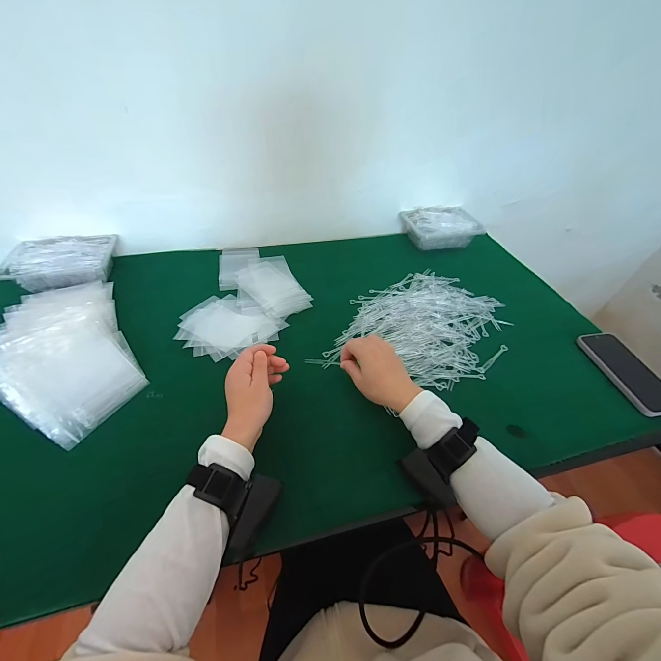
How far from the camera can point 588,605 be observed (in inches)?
9.35

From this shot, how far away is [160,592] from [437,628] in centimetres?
33.2

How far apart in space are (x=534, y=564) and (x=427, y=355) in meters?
0.293

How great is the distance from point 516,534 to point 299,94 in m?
1.006

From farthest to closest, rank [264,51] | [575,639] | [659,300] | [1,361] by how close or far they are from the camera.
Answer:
1. [659,300]
2. [264,51]
3. [1,361]
4. [575,639]

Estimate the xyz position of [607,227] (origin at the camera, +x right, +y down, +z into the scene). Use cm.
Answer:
(81.6, -30.4, 90.7)

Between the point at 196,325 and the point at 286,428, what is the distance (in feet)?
0.778

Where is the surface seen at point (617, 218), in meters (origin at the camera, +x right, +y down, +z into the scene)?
(0.806, -0.316, 0.867)

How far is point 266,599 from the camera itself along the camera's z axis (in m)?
0.505

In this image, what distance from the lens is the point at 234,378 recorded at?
1.269ft

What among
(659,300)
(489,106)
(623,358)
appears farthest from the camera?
(659,300)

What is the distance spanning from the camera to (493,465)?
357mm

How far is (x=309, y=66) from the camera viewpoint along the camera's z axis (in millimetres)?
785

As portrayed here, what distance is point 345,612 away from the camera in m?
0.387

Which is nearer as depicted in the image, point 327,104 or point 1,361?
point 1,361

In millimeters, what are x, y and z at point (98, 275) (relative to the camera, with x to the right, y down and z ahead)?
(-436, -104, 578)

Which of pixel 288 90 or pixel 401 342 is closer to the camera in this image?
pixel 401 342

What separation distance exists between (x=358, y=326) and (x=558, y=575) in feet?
1.301

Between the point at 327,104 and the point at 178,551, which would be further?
the point at 327,104

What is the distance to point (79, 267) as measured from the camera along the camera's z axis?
1.856ft

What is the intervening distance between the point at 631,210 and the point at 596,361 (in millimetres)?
616

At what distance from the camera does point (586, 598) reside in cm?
24.2

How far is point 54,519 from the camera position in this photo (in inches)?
20.19
